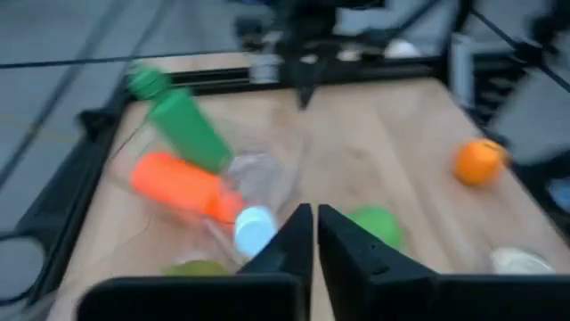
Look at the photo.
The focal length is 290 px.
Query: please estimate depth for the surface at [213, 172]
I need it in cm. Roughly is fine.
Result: 45 centimeters.
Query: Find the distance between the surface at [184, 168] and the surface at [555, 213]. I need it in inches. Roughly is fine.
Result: 23 inches.
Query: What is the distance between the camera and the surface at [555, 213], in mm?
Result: 449 millimeters.
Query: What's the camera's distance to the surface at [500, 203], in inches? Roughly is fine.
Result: 18 inches.
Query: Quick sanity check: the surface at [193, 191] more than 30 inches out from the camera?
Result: No.
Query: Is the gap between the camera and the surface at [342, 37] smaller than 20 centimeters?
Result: No.
